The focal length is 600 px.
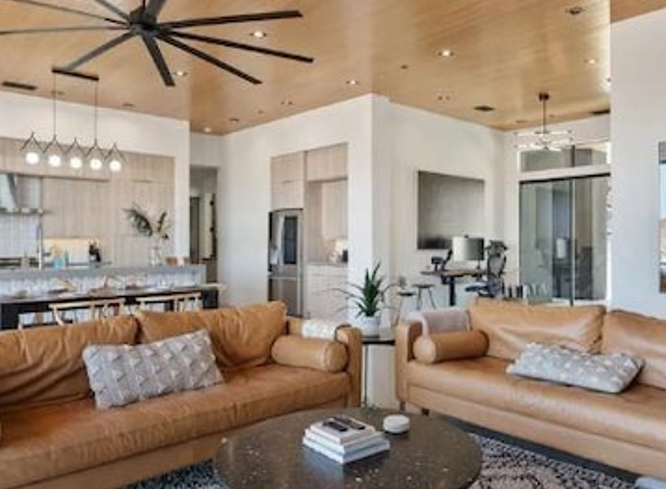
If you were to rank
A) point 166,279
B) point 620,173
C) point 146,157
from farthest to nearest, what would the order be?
point 146,157
point 166,279
point 620,173

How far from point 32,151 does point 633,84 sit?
642 cm

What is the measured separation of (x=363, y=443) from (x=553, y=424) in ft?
4.71

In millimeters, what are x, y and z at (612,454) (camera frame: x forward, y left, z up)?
(2943, -1437, -1077)

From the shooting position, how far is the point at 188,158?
9.89 metres

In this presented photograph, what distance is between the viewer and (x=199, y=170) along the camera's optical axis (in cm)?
1198

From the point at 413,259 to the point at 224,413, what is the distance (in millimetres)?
5740

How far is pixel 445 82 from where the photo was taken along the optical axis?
743 cm

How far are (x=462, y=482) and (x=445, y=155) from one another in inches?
297

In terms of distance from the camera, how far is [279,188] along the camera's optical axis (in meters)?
9.54

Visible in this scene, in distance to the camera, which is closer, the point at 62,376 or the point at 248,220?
the point at 62,376

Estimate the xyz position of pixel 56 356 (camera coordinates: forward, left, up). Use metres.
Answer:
(3.27, 1.43, -0.59)

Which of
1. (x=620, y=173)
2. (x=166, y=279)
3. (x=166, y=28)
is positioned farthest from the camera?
(x=166, y=279)

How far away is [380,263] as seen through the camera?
7955mm

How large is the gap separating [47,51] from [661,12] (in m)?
6.03

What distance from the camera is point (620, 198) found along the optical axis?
17.4ft

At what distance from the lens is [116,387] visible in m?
3.13

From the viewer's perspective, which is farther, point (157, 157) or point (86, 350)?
point (157, 157)

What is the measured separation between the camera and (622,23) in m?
5.26

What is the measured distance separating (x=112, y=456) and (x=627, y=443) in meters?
2.47

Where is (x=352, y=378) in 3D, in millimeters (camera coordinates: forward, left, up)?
(3881, -137, -870)

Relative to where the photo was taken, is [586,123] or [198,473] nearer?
[198,473]

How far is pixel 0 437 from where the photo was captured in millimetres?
2592
